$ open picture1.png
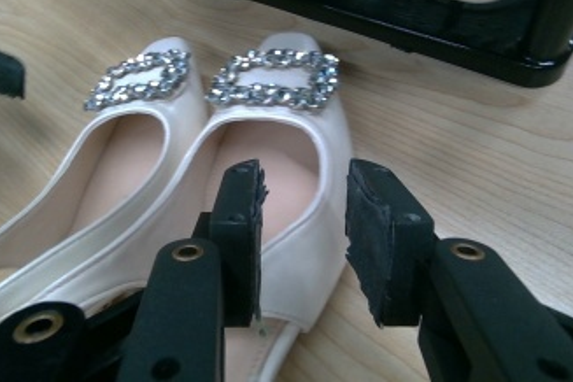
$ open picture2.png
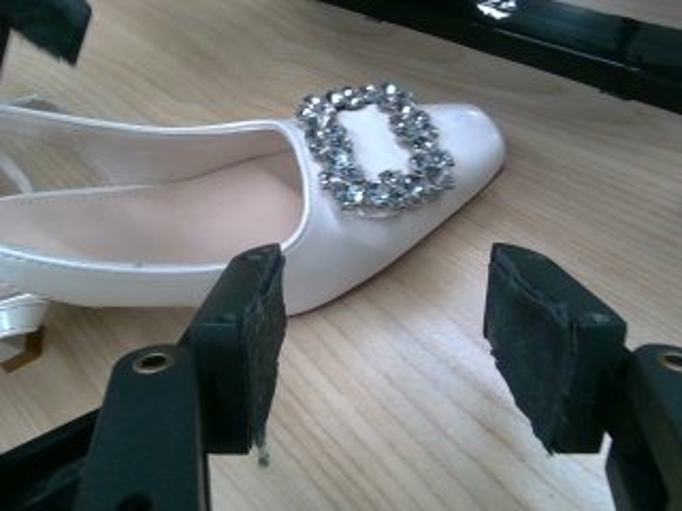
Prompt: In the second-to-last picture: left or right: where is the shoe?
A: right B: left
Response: B

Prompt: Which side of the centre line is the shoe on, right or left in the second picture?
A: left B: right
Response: A

